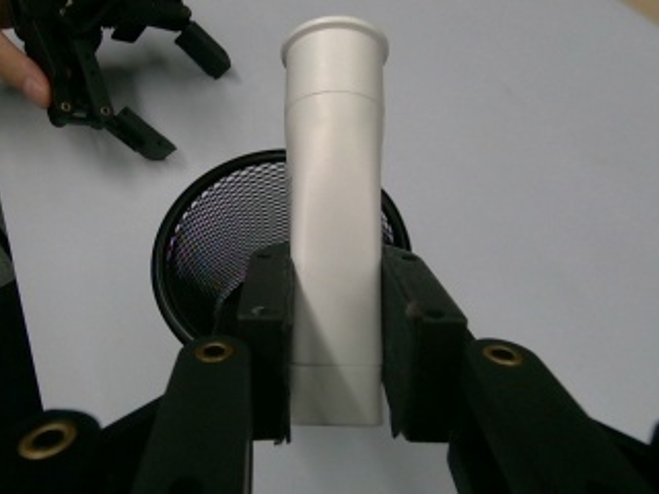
Point to a smooth white plastic tube, then give the depth in centimeters. Format: JSON -> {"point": [332, 206], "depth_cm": 9}
